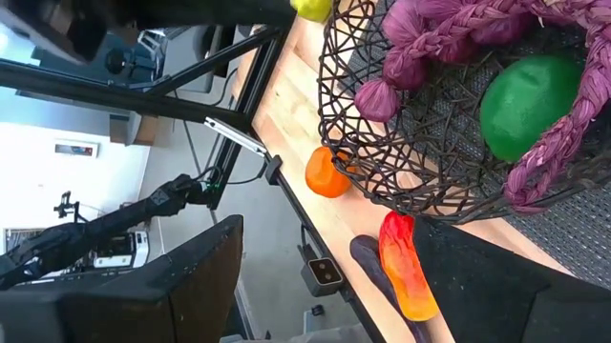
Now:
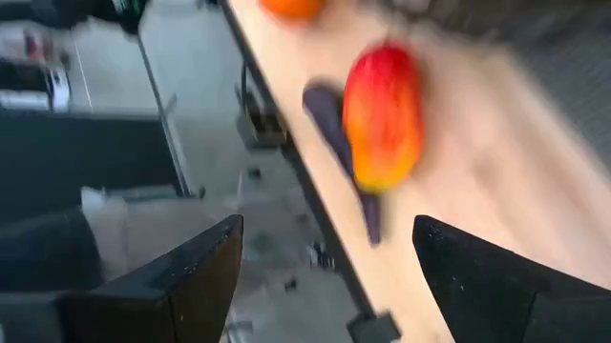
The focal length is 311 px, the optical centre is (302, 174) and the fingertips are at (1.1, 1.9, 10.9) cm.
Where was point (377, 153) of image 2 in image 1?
[413, 290]
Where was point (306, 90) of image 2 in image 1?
[352, 244]
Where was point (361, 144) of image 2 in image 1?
[399, 283]
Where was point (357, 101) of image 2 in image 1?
[389, 251]
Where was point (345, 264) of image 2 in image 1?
out of view
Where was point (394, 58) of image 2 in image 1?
[408, 221]
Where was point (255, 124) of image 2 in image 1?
[316, 273]
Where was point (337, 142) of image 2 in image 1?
[382, 282]
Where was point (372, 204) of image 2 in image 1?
[421, 333]
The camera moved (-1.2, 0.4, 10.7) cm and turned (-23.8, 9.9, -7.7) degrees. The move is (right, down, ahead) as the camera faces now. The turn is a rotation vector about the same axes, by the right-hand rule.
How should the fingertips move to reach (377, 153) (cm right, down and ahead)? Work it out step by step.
Same point in image 1: (413, 290)
Lens distortion: small
Without the rotation = (413, 290) rotated by (23.8, -9.9, 7.7) degrees = (343, 163)
Parallax in x = 343 - 377 = -34 px
Pixels from centre = 343 - 302 = 41 px
Depth = (focal length * move right - pixels from centre * move ahead) / parallax = (311 * (-1.2) - 41 * 10.7) / (-34) = (-373.2 - 438.7) / (-34) = -811.9 / (-34) = 23.9 cm
Right of the camera = (x - centre x) * depth / focal length = (377 - 302) * 23.9 / 311 = 5.8 cm
Down from the camera = (y - centre y) * depth / focal length = (153 - 174) * 23.9 / 311 = -1.6 cm
From the fingertips = (right, down, depth) - fingertips = (5.8, -1.6, 23.9) - (1.1, 1.9, 10.9) = (4.7, -3.5, 13.0) cm
Between the fingers? no
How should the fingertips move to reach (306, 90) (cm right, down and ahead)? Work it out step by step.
Same point in image 1: (352, 244)
Lens distortion: small
Without the rotation = (352, 244) rotated by (23.8, -9.9, 7.7) degrees = (296, 115)
Parallax in y = 115 - 90 = 25 px
Pixels from centre = 115 - 174 = -59 px
Depth = (focal length * move down - pixels from centre * move ahead) / parallax = (311 * 0.4 - (-59) * 10.7) / 25 = (124.4 - (-631.3)) / 25 = 755.7 / 25 = 30.2 cm
Right of the camera = (x - centre x) * depth / focal length = (306 - 302) * 30.2 / 311 = 0.4 cm
Down from the camera = (y - centre y) * depth / focal length = (90 - 174) * 30.2 / 311 = -8.2 cm
From the fingertips = (right, down, depth) - fingertips = (0.4, -8.2, 30.2) - (1.1, 1.9, 10.9) = (-0.7, -10.1, 19.3) cm
Between the fingers? no
